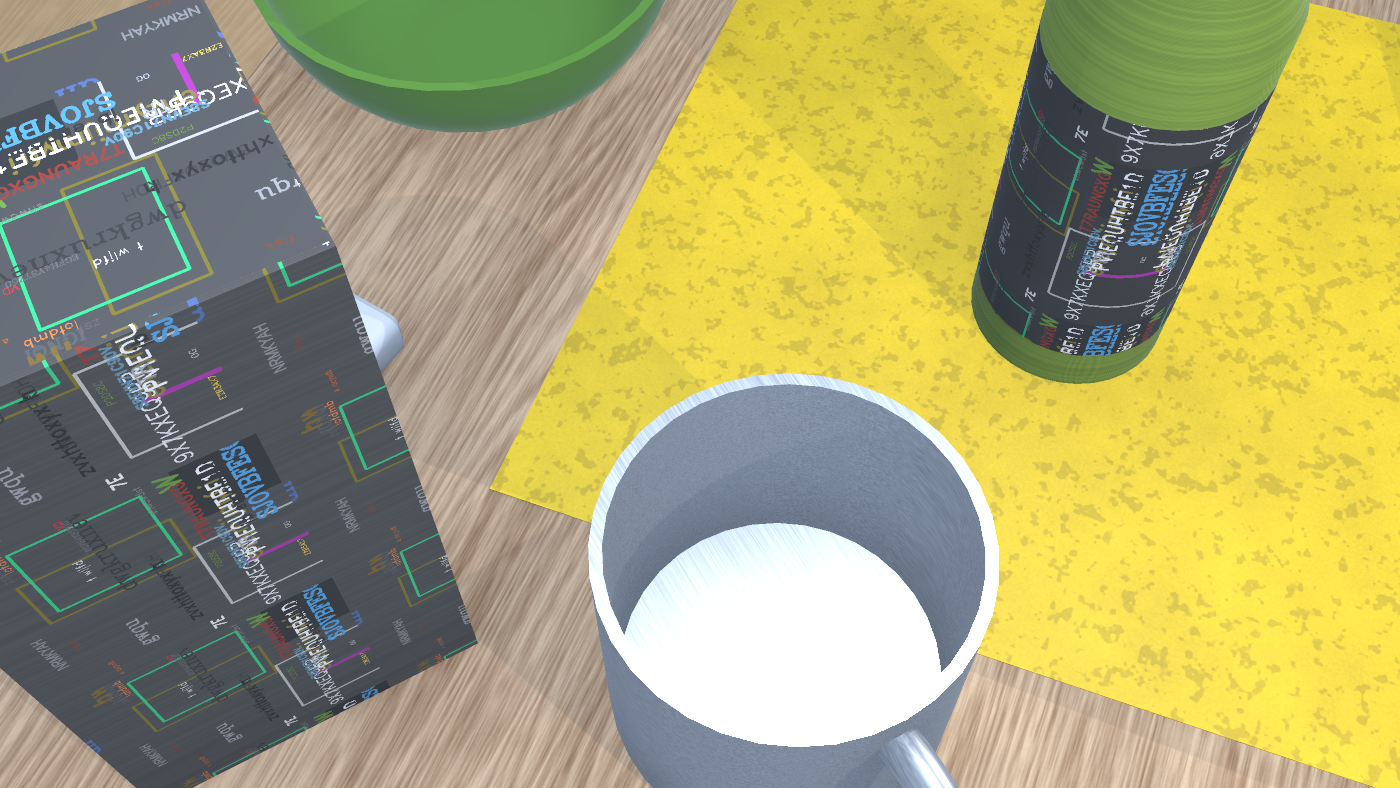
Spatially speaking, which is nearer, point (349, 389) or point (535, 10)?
point (349, 389)

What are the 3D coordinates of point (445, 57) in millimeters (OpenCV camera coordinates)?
(-86, -114, 494)

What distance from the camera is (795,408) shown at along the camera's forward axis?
34.9cm

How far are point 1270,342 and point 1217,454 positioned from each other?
0.045 meters

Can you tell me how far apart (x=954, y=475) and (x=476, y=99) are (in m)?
0.188

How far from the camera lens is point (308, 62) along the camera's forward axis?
17.09 inches

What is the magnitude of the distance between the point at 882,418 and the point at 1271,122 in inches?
8.82

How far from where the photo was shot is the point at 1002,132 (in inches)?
18.89

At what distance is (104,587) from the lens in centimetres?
28.1

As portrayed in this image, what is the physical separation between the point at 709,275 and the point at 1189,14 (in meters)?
0.177

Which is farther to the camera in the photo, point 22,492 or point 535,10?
point 535,10

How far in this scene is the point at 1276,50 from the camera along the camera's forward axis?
1.056 ft

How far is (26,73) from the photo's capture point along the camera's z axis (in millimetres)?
260

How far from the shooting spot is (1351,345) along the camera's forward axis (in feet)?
1.428

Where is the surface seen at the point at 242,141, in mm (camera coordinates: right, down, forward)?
(-79, -43, 251)

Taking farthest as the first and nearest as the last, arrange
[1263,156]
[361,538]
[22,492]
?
[1263,156]
[361,538]
[22,492]

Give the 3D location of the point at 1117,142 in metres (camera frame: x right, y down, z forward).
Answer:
(0.098, -0.059, 0.343)

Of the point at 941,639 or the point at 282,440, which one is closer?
the point at 282,440

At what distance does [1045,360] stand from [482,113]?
0.593ft

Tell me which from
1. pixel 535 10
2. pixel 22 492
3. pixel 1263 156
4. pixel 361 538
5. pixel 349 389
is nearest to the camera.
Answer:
pixel 22 492

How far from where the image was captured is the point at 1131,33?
12.59 inches

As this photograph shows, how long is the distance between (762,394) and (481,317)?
0.131 m

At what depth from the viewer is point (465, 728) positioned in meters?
0.376
